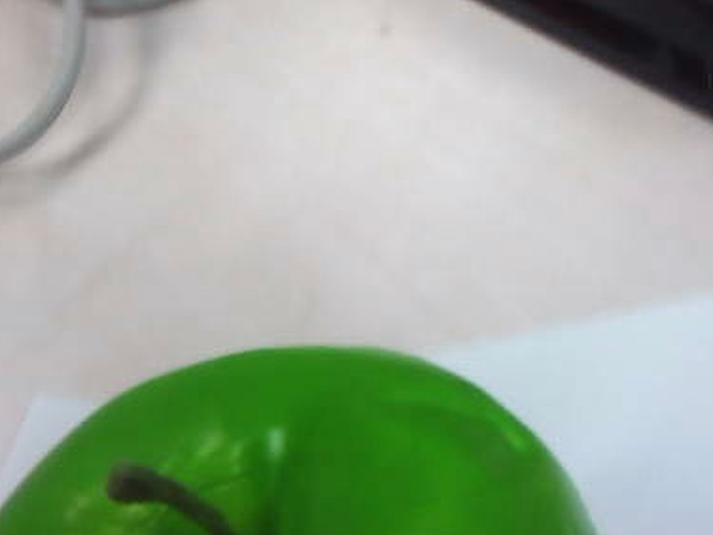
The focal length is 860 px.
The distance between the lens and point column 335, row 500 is 9 cm.
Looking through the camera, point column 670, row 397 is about 23 cm away.
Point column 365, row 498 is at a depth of 9 cm.
